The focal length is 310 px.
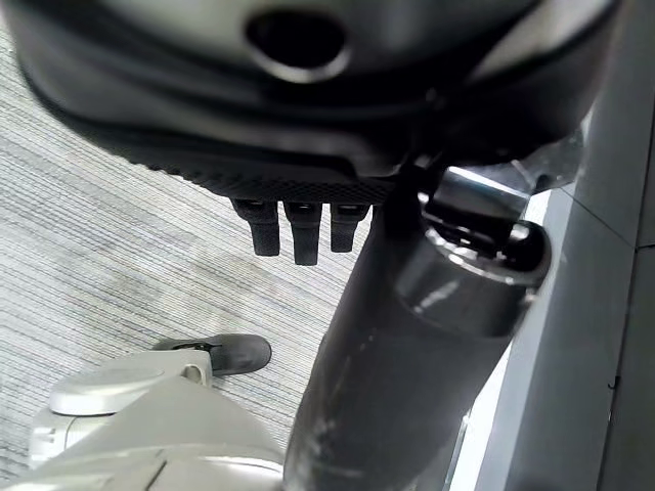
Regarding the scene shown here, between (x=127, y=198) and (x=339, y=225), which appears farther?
(x=127, y=198)

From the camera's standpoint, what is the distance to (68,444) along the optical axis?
19.7cm

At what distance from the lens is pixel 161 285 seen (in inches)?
21.32

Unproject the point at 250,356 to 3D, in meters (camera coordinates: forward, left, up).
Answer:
(0.565, 0.168, -0.178)

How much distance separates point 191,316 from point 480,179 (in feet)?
1.922

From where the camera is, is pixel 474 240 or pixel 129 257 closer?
pixel 474 240

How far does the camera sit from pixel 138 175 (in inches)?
21.73

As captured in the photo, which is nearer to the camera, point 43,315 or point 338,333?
point 338,333

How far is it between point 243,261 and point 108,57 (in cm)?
57.0

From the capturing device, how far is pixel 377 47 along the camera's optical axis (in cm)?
4.2

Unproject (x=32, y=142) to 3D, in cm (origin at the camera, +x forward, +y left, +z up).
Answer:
(50.8, 51.2, 19.0)

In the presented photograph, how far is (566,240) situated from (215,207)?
2.303 feet

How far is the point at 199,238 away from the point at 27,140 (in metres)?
0.308

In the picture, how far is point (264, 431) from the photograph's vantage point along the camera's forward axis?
16.3cm

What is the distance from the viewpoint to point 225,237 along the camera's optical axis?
58.6 centimetres

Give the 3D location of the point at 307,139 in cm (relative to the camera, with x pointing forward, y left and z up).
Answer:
(5.4, 0.6, 2.1)

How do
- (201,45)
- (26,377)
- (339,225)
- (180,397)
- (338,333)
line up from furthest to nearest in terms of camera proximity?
1. (26,377)
2. (180,397)
3. (339,225)
4. (338,333)
5. (201,45)

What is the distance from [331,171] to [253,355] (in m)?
0.566

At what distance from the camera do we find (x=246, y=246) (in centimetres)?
59.5

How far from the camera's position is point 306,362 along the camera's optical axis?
60.3 cm

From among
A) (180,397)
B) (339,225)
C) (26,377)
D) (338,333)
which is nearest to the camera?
(338,333)

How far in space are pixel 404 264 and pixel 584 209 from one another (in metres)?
0.799

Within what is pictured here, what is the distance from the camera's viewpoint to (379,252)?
68mm
